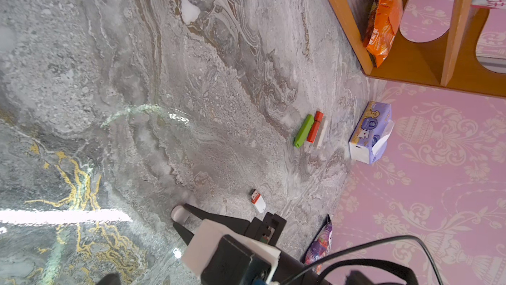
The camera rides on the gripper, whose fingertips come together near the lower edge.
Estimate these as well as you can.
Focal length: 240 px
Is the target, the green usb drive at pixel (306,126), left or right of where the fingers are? right
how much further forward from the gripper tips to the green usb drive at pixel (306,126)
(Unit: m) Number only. 0.32
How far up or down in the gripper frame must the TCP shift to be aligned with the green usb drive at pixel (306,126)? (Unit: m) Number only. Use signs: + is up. -0.07
